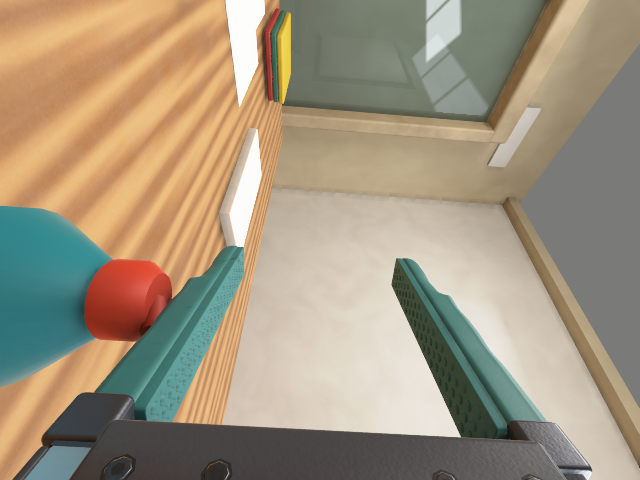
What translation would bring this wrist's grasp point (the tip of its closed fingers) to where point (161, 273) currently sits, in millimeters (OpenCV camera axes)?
(-56, -2, -58)

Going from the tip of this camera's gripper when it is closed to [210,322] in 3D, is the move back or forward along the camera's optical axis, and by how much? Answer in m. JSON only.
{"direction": "back", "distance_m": 0.054}

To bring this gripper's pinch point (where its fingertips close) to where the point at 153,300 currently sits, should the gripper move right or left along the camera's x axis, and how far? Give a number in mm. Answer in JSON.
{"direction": "left", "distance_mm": 57}

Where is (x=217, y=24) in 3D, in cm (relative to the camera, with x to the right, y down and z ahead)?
(-21.5, -45.3, 64.7)

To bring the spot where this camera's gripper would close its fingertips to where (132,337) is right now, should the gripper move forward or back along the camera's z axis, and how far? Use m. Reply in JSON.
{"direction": "back", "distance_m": 0.066}

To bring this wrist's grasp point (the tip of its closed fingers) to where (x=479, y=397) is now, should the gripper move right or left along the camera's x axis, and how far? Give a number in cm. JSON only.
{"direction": "right", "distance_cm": 4.2}

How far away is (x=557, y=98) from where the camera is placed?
2553 mm

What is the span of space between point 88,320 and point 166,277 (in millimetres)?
26

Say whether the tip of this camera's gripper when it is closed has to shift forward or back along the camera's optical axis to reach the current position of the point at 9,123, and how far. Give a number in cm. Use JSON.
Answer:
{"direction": "forward", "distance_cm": 5.8}

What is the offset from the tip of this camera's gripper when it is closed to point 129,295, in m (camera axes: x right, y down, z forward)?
(-0.060, 0.003, -0.071)

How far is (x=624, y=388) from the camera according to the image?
2080 mm

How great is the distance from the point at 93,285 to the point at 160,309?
0.069ft

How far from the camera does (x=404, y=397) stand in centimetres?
205.8

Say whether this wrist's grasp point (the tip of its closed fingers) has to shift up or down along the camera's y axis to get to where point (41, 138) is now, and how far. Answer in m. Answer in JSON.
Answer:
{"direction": "up", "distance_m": 0.098}

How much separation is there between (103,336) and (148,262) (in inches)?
1.05

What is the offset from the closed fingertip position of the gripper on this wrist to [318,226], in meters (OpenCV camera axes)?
(-0.015, -0.147, 2.866)

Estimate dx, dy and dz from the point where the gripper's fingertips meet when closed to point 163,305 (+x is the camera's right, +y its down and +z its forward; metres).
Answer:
(-0.054, 0.008, -0.061)

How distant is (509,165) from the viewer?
305.6 cm

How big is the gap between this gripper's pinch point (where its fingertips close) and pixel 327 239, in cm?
276.3

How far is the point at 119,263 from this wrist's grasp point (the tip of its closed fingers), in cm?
9.3
